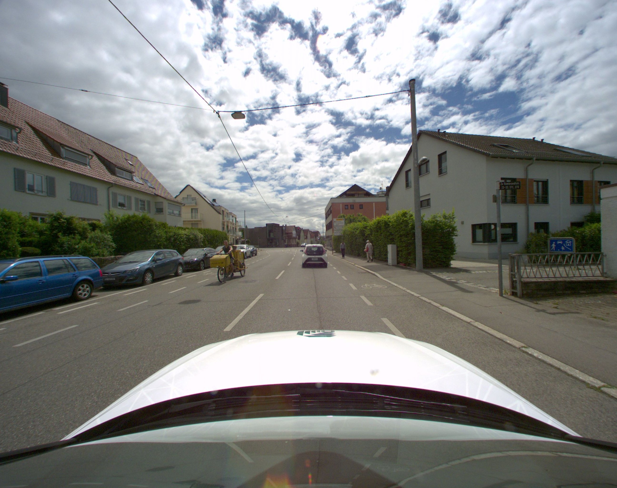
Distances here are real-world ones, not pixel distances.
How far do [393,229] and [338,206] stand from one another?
33.8m

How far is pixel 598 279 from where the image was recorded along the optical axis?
225 inches

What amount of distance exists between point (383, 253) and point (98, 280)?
14.6m

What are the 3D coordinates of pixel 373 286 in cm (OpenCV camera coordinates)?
(211, 151, 802)

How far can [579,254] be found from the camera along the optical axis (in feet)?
19.6

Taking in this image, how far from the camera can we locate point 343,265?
15926 millimetres

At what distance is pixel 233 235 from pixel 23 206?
34662mm

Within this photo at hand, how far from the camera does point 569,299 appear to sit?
5276 mm

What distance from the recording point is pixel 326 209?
58369 mm

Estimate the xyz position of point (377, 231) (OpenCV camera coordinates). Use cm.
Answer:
(482, -78, 1708)

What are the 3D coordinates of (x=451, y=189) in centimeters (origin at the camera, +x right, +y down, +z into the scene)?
(1037, -391, 1723)

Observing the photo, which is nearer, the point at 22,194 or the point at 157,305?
the point at 157,305

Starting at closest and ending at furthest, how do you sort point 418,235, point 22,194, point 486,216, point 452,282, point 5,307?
1. point 5,307
2. point 452,282
3. point 418,235
4. point 486,216
5. point 22,194

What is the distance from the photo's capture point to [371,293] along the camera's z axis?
6991 mm

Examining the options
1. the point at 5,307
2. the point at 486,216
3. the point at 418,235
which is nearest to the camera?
the point at 5,307

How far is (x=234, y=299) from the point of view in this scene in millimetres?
6538

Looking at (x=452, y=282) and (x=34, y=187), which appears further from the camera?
(x=34, y=187)

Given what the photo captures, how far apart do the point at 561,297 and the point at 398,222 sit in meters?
7.95

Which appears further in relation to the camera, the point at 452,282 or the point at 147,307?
the point at 452,282

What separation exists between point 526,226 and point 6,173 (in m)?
34.0

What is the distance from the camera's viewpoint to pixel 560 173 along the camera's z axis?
1575 cm

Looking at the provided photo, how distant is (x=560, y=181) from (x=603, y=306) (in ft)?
54.1

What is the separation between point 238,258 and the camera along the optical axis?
36.4 feet
